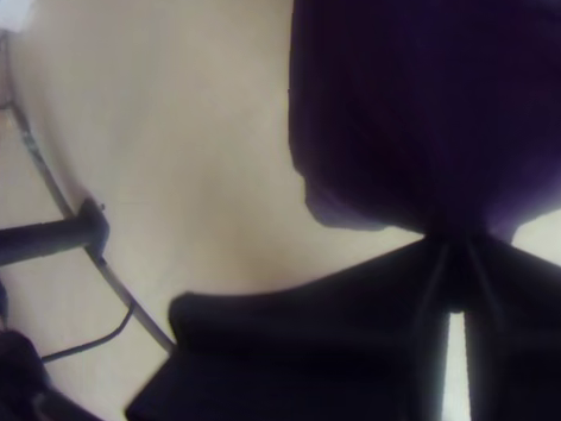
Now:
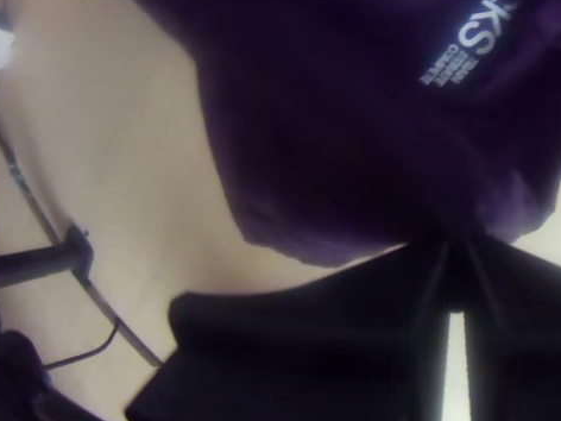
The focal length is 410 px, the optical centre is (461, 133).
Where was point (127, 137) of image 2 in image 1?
[153, 103]
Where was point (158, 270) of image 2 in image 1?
[182, 251]
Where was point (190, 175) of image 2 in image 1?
[224, 145]
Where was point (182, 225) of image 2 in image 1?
[212, 201]
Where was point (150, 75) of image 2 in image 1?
[182, 35]
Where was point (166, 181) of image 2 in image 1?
[196, 152]
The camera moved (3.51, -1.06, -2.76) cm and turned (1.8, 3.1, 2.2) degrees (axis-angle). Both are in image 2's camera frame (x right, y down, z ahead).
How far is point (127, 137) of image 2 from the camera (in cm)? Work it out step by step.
Match in image 1: (153, 103)
Lens distortion: too large to triangulate
Depth ~ 28.0 cm
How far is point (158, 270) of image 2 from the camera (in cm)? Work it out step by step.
Match in image 1: (182, 251)
Lens distortion: too large to triangulate
Depth ~ 27.3 cm
